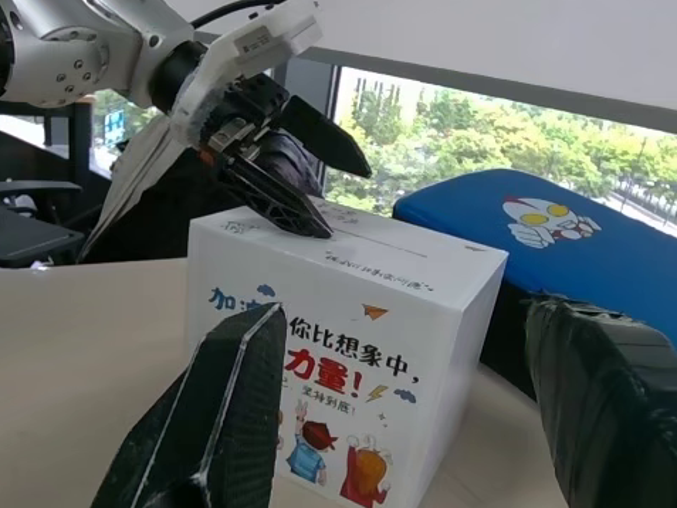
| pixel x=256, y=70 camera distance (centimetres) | 32.2 |
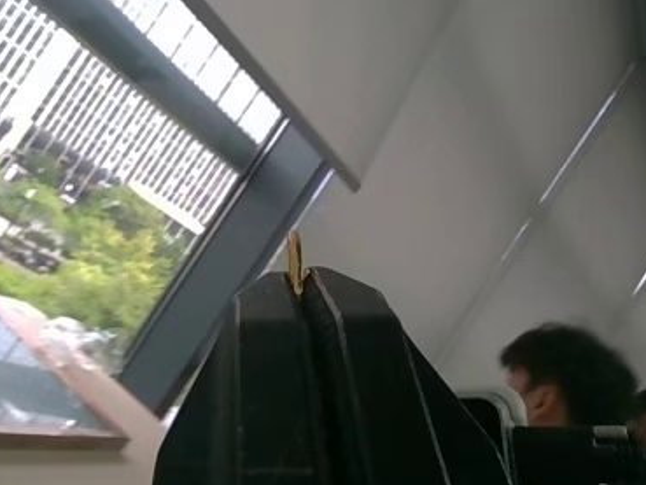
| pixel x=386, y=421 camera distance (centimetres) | 6.5 |
